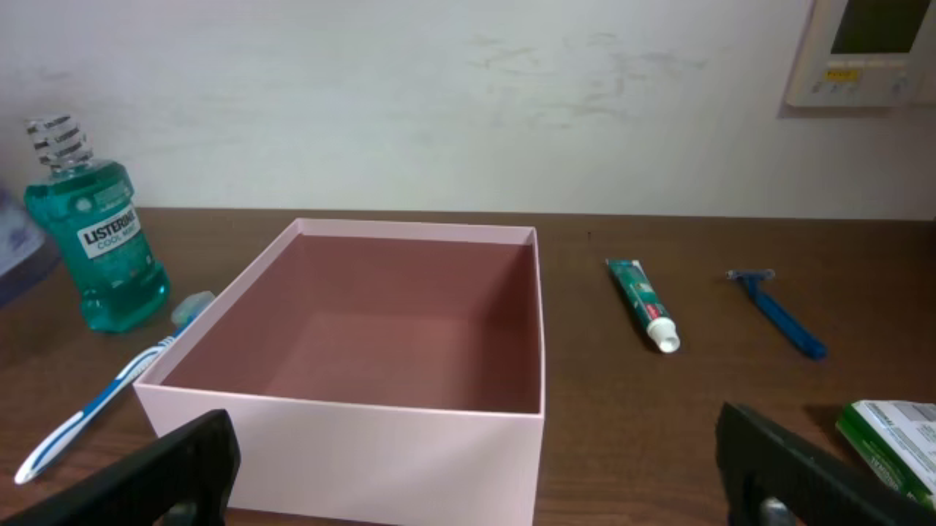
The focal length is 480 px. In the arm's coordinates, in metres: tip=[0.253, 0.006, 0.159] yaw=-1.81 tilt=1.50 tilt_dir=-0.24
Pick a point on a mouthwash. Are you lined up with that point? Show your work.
Mouthwash: at (79, 203)
Where the gripper would land if lowered straight down: below the image
Error right in the image ≈ -0.297 m
Error up in the image ≈ 0.267 m
Image right, in the arm's axes = (cos(yaw), sin(yaw)) = (cos(-1.81), sin(-1.81)) = (-0.237, -0.972)
Image up, in the arm's axes = (-sin(yaw), cos(yaw)) = (0.972, -0.237)
Move = error right * image right + error up * image up = -0.297 * (-0.237, -0.972) + 0.267 * (0.972, -0.237) = (0.330, 0.225) m
Target = tip + move = (0.253, 0.006) + (0.330, 0.225) = (0.583, 0.231) m
Distance to move = sqrt(0.330^2 + 0.225^2) = 0.399 m
Lined up (within 0.02 m)? 0.399 >= 0.02, so no
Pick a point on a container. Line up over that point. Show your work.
Container: at (361, 349)
Where the gripper would land if lowered straight down: below the image
Error right in the image ≈ -0.084 m
Error up in the image ≈ 0.236 m
Image right, in the arm's axes = (cos(yaw), sin(yaw)) = (cos(-1.81), sin(-1.81)) = (-0.237, -0.972)
Image up, in the arm's axes = (-sin(yaw), cos(yaw)) = (0.972, -0.237)
Move = error right * image right + error up * image up = -0.084 * (-0.237, -0.972) + 0.236 * (0.972, -0.237) = (0.249, 0.026) m
Target = tip + move = (0.253, 0.006) + (0.249, 0.026) = (0.502, 0.032) m
Distance to move = sqrt(0.249^2 + 0.026^2) = 0.250 m
Lined up to begin with (within 0.02 m)? 0.250 >= 0.02, so no
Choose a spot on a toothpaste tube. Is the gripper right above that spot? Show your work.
Toothpaste tube: at (658, 323)
Where the gripper would land if lowered straight down: below the image
Error right in the image ≈ 0.155 m
Error up in the image ≈ 0.244 m
Image right, in the arm's axes = (cos(yaw), sin(yaw)) = (cos(-1.81), sin(-1.81)) = (-0.237, -0.972)
Image up, in the arm's axes = (-sin(yaw), cos(yaw)) = (0.972, -0.237)
Move = error right * image right + error up * image up = 0.155 * (-0.237, -0.972) + 0.244 * (0.972, -0.237) = (0.200, -0.208) m
Target = tip + move = (0.253, 0.006) + (0.200, -0.208) = (0.453, -0.202) m
Distance to move = sqrt(0.200^2 + (-0.208)^2) = 0.289 m
Lined up (within 0.02 m)? 0.289 >= 0.02, so no
